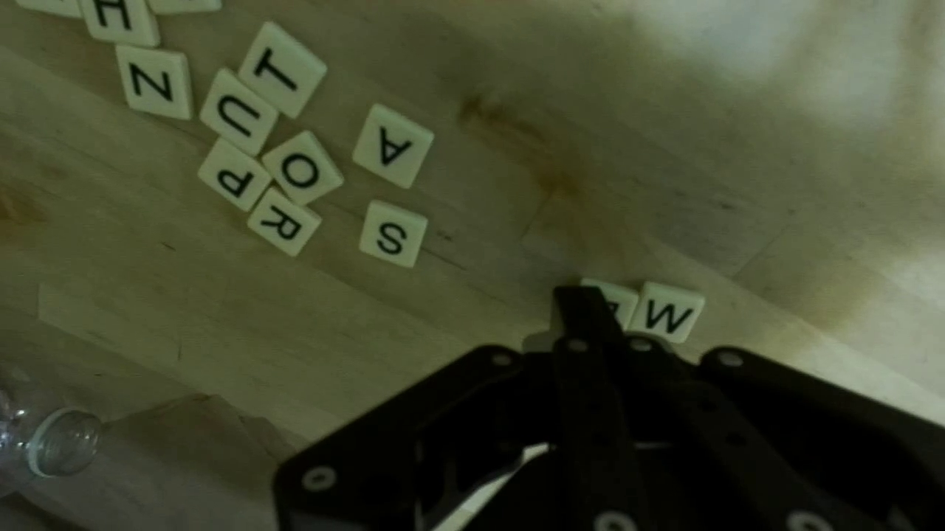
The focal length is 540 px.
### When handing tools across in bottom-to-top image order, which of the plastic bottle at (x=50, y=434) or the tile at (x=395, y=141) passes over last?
the tile

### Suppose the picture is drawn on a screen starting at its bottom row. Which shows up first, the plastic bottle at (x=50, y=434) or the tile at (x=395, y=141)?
the plastic bottle

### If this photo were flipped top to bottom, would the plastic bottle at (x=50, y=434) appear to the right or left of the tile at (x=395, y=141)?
left

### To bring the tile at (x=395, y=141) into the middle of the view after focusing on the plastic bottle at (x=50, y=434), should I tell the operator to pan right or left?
right

